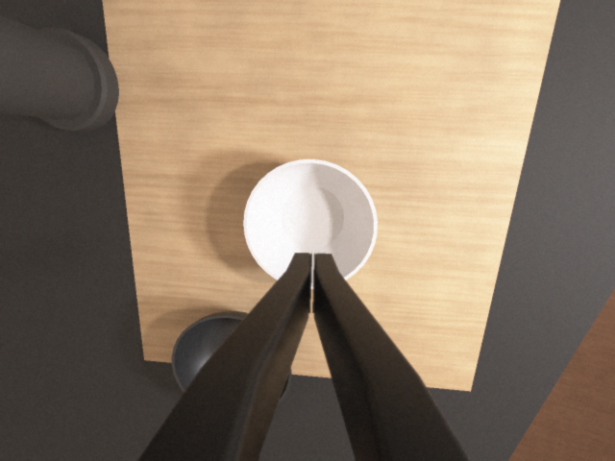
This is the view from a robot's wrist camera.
Prompt: Report the depth value at the bowl at (309, 217).
(A) 3 inches
(B) 13 inches
(C) 5 inches
(D) 8 inches
Response: B

Prompt: Find the distance between point (528, 206) and the camera.
(A) 12 inches
(B) 46 inches
(C) 23 inches
(D) 6 inches
Response: A

Prompt: the depth at point (452, 152)?
(A) 4 inches
(B) 12 inches
(C) 8 inches
(D) 6 inches
Response: B

